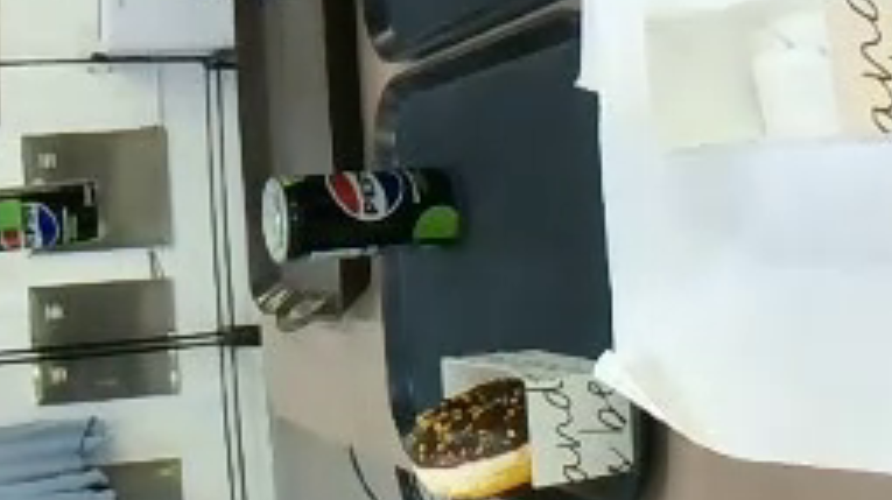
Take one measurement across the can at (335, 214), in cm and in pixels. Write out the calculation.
True span ≈ 10.8 cm
Edge pixels: (262, 219), (454, 207)
Apparent span = sqrt((454 - 262)^2 + (219 - 207)^2) = 192 px
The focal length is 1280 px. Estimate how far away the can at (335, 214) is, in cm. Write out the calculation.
Distance = focal length * true span / apparent span = 1280 * 10.8 / 192 = 72.0 cm
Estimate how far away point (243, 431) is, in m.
3.269
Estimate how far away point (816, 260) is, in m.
0.435
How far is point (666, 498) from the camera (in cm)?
57.3
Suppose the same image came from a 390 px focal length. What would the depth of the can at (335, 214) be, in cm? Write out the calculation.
Distance = focal length * true span / apparent span = 390 * 10.8 / 192 = 21.9 cm
